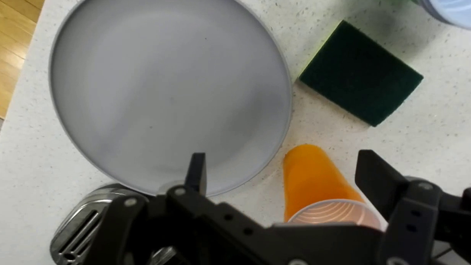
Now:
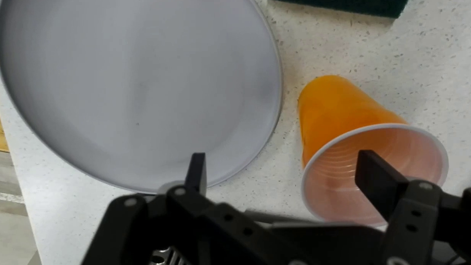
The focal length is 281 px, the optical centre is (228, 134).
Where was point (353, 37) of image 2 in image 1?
[341, 126]
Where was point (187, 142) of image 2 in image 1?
[184, 156]
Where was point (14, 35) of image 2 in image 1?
[83, 17]
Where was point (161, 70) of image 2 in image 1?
[193, 93]
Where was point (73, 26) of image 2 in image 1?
[138, 31]
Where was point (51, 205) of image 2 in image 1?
[21, 168]
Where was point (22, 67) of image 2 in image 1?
[74, 44]
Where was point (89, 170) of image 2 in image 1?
[86, 150]
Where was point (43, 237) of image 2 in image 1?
out of view
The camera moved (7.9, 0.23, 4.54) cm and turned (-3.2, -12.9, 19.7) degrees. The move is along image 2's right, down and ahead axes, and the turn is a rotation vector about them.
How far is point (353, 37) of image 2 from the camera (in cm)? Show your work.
Same point in image 1: (341, 126)
Lens distortion: small
Without the rotation = (341, 126) rotated by (3.2, 12.9, -19.7) degrees = (409, 54)
Shift in x = 409 − 353 = 56 px
Pixels from centre = 409 − 228 = 181 px
Depth = (focal length × move right − pixels from centre × move ahead) / shift = (281 × 7.9 − 181 × 4.54) / 56 = (2219.9 − 821.74) / 56 = 1398.16 / 56 = 25.0 cm
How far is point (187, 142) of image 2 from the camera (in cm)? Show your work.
Same point in image 1: (184, 156)
Lens distortion: small
Without the rotation = (184, 156) rotated by (3.2, 12.9, -19.7) degrees = (254, 143)
Shift in x = 254 − 187 = 67 px
Pixels from centre = 254 − 228 = 26 px
Depth = (focal length × move right − pixels from centre × move ahead) / shift = (281 × 7.9 − 26 × 4.54) / 67 = (2219.9 − 118.04) / 67 = 2101.86 / 67 = 31.4 cm
